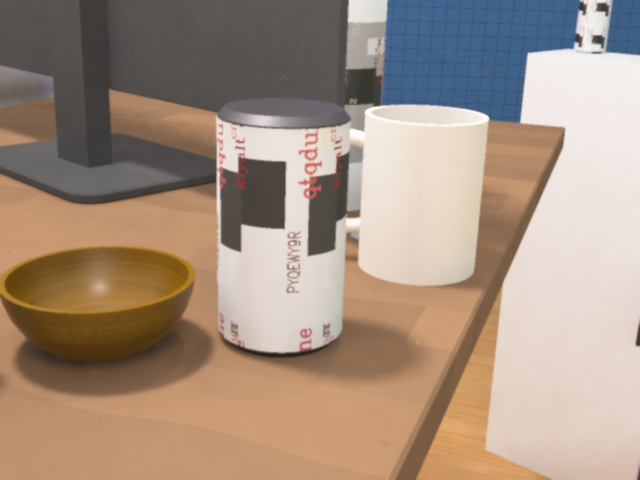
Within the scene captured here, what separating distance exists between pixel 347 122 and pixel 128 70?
0.378 m

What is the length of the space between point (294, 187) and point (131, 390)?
0.394 feet

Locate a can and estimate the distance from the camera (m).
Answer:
[281, 224], 0.389 m

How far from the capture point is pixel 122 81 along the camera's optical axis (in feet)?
2.381

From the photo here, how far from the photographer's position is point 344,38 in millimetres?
540

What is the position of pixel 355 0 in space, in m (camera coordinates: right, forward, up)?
(0.027, 0.622, 0.181)

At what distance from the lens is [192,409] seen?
14.32 inches

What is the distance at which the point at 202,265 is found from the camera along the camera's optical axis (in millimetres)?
540

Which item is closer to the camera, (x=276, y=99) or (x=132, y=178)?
(x=276, y=99)

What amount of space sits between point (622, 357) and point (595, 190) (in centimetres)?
34.8

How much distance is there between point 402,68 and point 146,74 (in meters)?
2.334

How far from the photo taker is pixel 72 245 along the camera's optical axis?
570 mm

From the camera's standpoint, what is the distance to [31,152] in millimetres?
799

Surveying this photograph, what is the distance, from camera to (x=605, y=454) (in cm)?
175.4

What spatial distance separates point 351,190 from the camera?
670 mm

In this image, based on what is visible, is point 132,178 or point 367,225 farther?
point 132,178

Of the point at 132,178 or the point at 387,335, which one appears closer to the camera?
the point at 387,335

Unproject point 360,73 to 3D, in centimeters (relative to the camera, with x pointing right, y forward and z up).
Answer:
(3.2, 64.2, 13.0)
